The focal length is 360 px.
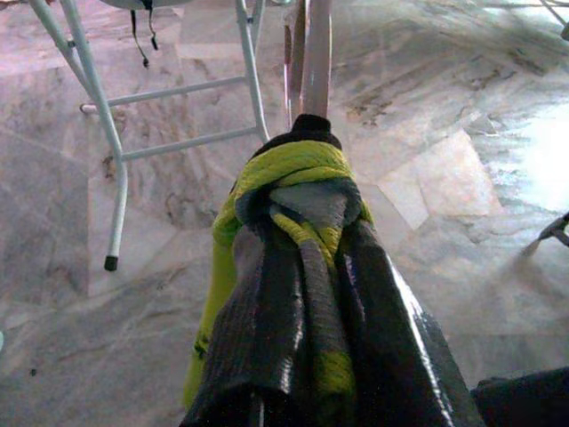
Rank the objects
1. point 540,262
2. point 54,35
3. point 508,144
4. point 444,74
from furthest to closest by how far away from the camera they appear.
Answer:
point 444,74 → point 508,144 → point 540,262 → point 54,35

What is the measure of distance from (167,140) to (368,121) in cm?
63.9

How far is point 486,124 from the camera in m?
1.201

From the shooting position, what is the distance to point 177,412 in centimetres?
66.7

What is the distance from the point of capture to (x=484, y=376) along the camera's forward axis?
2.410 feet

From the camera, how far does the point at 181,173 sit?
1005mm

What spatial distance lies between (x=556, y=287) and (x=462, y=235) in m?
0.234

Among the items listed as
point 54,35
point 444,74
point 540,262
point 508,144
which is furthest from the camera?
point 444,74

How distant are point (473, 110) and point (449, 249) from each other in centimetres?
60.6

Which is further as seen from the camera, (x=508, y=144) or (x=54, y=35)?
(x=508, y=144)

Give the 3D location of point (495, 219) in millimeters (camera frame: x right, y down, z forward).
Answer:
(569, 24, 967)

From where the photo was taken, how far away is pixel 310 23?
11.2 centimetres

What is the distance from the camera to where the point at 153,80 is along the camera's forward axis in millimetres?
1260

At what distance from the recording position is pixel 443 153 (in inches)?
43.58

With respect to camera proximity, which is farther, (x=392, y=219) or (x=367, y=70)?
(x=367, y=70)

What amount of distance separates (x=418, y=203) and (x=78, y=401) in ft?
2.944

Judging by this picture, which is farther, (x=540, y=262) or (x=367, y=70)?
(x=367, y=70)

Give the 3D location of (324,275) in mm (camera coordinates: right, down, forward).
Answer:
(7, 11, 63)

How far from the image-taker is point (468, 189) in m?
1.023

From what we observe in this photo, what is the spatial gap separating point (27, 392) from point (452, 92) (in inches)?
57.73

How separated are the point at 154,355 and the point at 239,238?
74.9 cm

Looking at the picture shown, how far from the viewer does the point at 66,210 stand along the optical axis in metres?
0.920

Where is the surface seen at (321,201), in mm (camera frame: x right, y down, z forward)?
(8, -2, 76)
